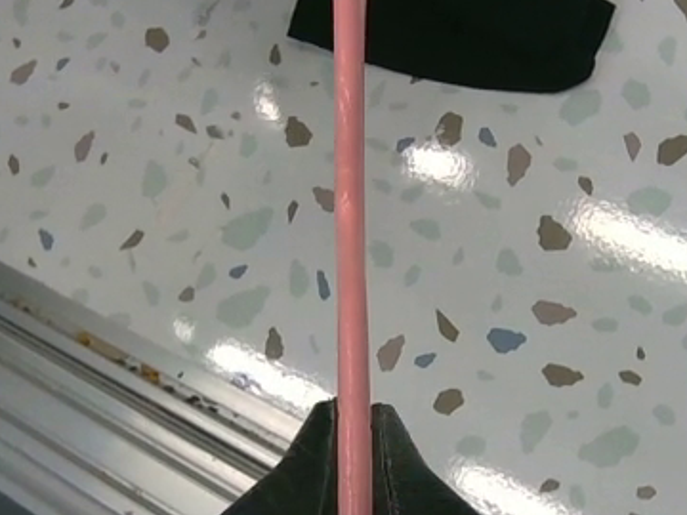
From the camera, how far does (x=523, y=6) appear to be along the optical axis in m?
0.376

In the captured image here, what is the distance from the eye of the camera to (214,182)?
44.4 cm

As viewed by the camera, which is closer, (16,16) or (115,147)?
(115,147)

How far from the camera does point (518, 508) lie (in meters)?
0.356

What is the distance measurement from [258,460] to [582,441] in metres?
0.173

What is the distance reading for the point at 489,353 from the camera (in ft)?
1.224

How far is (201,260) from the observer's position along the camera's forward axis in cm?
43.9

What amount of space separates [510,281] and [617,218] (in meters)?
0.059

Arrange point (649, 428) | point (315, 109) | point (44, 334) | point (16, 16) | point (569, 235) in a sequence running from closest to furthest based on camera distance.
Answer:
1. point (649, 428)
2. point (569, 235)
3. point (315, 109)
4. point (44, 334)
5. point (16, 16)

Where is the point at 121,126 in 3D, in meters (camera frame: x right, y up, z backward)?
(-0.136, 0.079, -0.473)

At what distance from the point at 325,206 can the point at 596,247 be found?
0.145 metres

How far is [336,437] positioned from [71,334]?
15.20 inches

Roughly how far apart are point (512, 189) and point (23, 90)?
0.327 metres

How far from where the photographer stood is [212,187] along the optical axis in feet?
1.456

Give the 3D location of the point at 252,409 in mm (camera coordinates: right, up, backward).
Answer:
(-50, -85, -414)

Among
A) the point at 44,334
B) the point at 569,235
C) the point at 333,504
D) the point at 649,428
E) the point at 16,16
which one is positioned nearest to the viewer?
the point at 333,504

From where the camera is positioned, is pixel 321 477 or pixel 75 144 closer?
pixel 321 477

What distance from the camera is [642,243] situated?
1.168ft

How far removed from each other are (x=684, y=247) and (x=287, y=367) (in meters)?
0.211

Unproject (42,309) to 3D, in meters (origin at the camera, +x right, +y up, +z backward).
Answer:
(-0.189, -0.033, -0.475)

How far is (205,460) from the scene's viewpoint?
0.417m

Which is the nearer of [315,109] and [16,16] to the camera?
[315,109]

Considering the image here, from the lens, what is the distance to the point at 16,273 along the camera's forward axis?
0.486 meters
